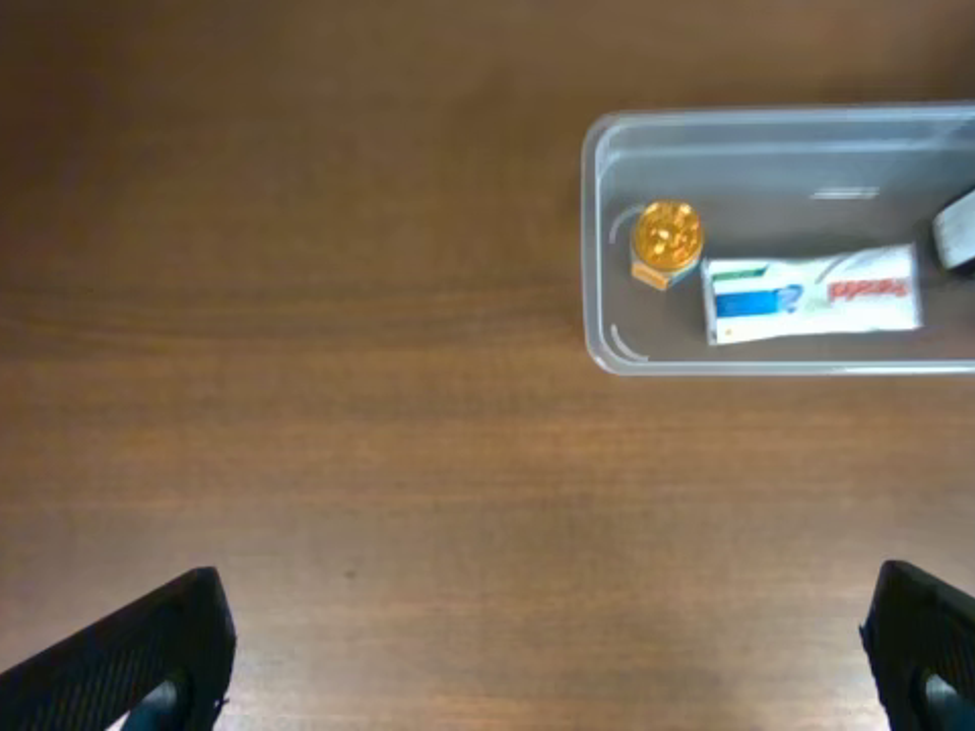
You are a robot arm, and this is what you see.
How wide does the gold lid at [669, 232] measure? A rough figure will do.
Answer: Around 4 cm, I'd say.
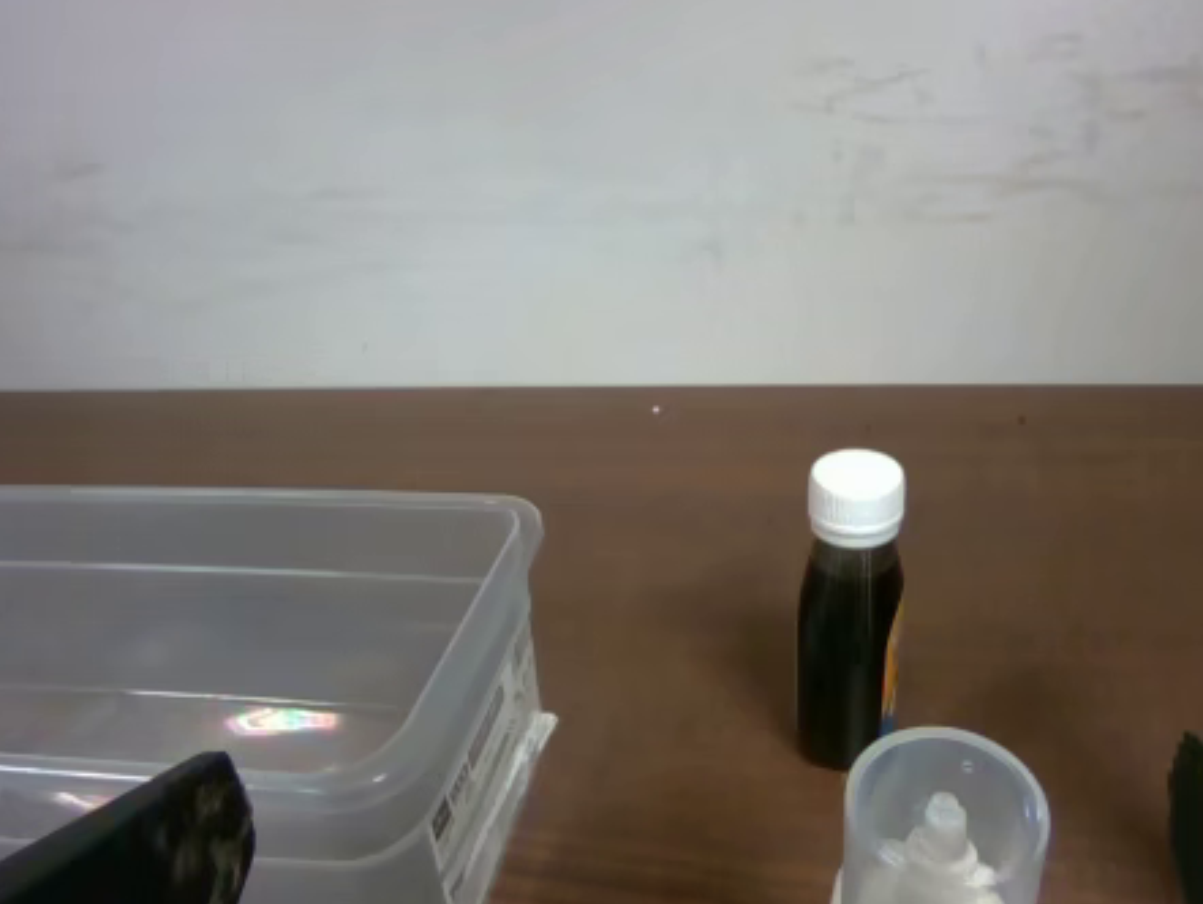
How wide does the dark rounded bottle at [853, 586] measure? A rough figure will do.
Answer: Around 3 cm, I'd say.
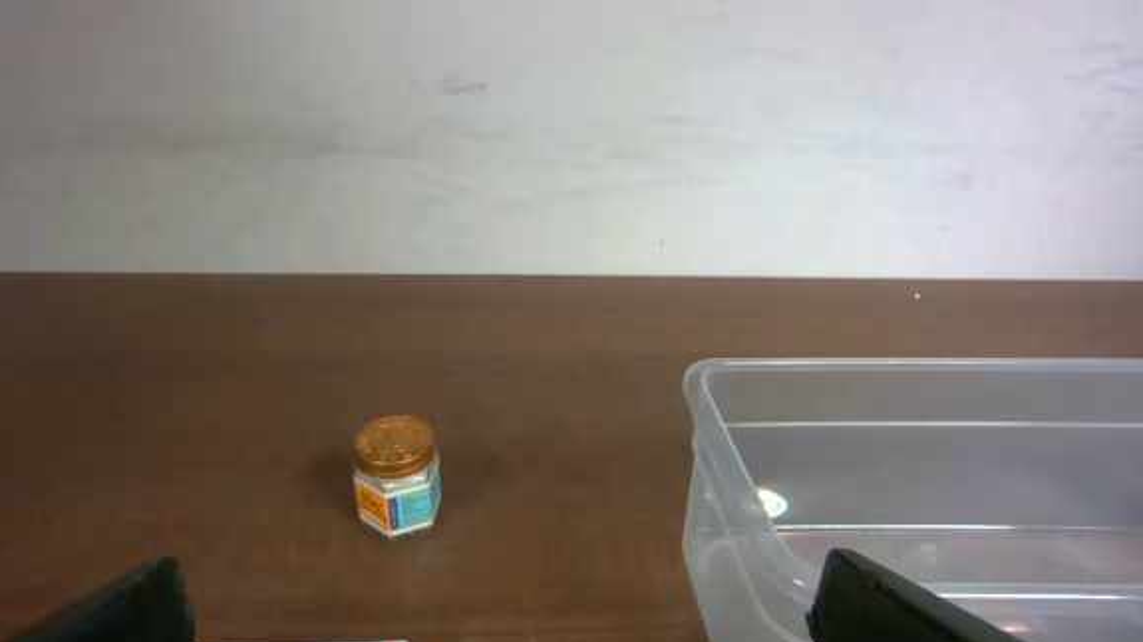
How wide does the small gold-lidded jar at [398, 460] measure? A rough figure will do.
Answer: Around 4 cm, I'd say.
